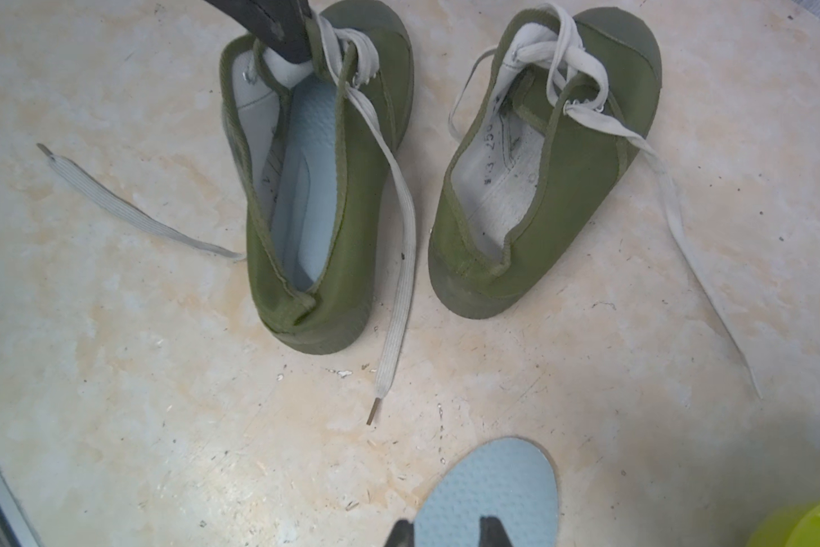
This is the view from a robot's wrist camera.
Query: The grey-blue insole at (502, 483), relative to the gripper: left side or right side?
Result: right
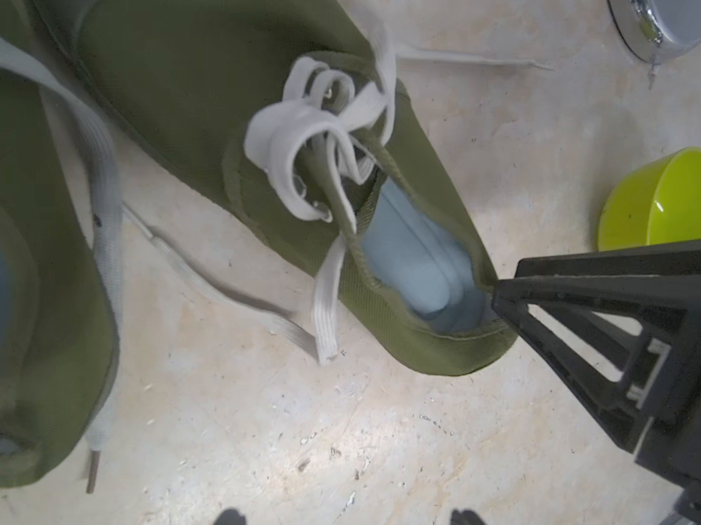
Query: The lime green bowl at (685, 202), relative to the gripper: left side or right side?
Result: right
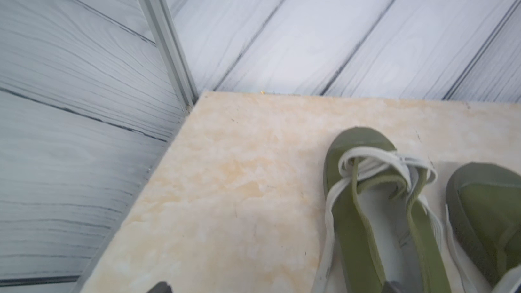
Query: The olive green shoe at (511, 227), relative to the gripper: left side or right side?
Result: right
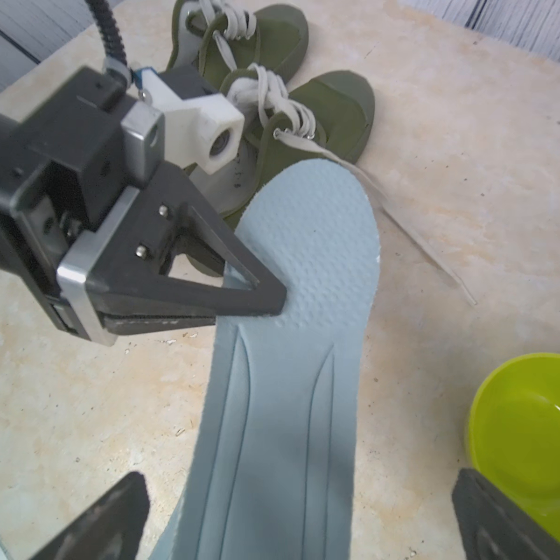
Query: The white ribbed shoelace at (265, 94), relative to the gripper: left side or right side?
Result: left
